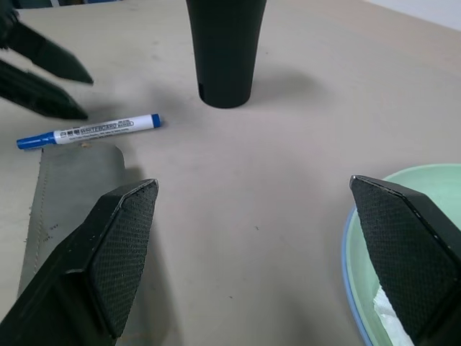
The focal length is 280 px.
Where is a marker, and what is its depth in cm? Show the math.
Pixel: (148, 122)
Endpoints: (16, 145), (160, 119)
Size in the image = sqrt((160 - 16)^2 + (145 - 119)^2) = 146 px
True size ≈ 12.5 cm
Depth = focal length * true size / size in the image = 280 * 12.5 / 146 = 24.0 cm
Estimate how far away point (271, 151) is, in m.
0.25
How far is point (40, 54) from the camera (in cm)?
24.9
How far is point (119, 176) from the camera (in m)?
0.20
